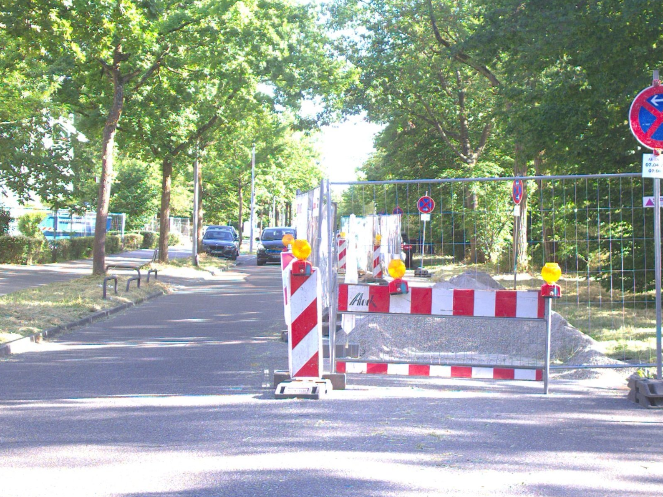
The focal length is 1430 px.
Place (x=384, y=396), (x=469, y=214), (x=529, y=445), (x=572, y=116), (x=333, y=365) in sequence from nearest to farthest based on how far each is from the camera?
(x=529, y=445), (x=384, y=396), (x=333, y=365), (x=572, y=116), (x=469, y=214)

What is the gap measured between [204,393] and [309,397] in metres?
1.19

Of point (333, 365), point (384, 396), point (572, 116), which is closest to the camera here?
point (384, 396)

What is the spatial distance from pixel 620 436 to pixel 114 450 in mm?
3850

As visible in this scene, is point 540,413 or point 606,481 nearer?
point 606,481

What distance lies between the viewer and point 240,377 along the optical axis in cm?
1517

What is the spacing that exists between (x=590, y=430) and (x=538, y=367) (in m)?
5.19

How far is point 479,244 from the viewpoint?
202ft

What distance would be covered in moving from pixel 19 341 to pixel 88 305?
24.4ft

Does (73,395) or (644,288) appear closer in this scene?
(73,395)

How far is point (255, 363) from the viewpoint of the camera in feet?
54.9

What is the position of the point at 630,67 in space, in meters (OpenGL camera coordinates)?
(5.20, 3.12, -24.93)

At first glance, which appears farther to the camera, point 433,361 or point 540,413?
point 433,361

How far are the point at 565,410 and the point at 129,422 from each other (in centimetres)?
385

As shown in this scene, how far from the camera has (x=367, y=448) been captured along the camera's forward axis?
32.9ft

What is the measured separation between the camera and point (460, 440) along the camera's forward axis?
10.6 metres

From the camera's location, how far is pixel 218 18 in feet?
114

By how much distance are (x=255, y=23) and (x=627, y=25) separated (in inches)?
680

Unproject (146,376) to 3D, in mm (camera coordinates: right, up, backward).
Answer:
(-1983, -1370, -15338)

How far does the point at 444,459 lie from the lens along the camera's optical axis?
9.59 metres

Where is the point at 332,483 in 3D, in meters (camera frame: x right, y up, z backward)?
(0.01, -1.41, -8.61)

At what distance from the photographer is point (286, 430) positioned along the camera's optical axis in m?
10.9

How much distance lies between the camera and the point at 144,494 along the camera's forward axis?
8.33 m
